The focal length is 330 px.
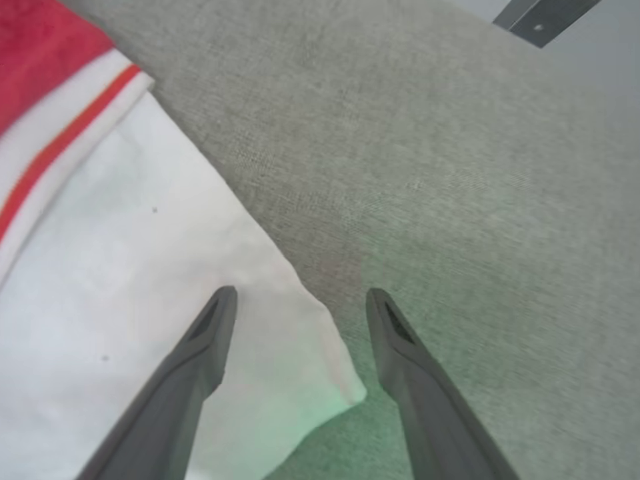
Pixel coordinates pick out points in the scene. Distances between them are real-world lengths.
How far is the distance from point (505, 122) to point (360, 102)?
0.252 feet

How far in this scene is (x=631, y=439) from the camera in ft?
0.560

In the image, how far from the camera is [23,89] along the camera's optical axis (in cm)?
10.6

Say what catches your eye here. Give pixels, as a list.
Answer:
- white sleeve [137,300]

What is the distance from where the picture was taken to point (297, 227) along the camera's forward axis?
0.134m

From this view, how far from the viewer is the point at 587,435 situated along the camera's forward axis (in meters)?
0.163

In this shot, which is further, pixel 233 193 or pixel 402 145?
pixel 402 145

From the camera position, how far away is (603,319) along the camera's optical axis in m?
0.172

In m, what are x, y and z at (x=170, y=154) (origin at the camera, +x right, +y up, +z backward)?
(-0.056, 0.032, -0.119)

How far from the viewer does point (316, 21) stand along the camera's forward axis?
150mm

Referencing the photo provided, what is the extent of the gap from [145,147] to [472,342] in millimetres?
156

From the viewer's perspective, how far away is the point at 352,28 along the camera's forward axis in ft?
0.508

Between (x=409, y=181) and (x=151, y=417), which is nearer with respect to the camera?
(x=151, y=417)

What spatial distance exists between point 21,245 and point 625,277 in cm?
27.0

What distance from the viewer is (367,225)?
0.463 ft

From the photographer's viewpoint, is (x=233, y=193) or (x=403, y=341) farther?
(x=233, y=193)

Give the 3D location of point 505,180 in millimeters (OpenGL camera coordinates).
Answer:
(89, 29, -164)

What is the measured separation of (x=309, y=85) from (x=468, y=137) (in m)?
0.080
